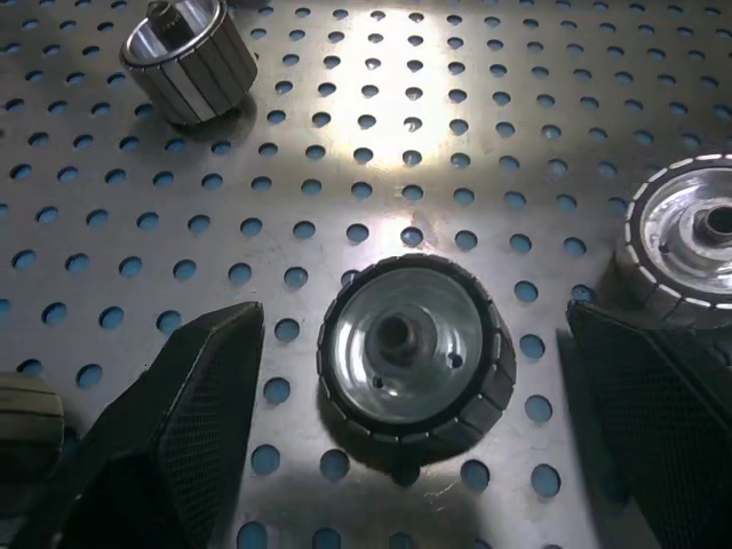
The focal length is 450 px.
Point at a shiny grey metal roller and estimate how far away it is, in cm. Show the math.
Pixel: (187, 56)
Edges: (138, 83), (237, 33)
Size in the image = √((237 - 138)² + (83 - 33)²) = 111 px
Actual size ≈ 3.5 cm
Distance from the camera = focal length × actual size / size in the image = 450 × 3.5 / 111 = 14.2 cm
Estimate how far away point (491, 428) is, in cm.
10.0
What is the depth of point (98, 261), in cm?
12.6
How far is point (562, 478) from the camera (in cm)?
9.5
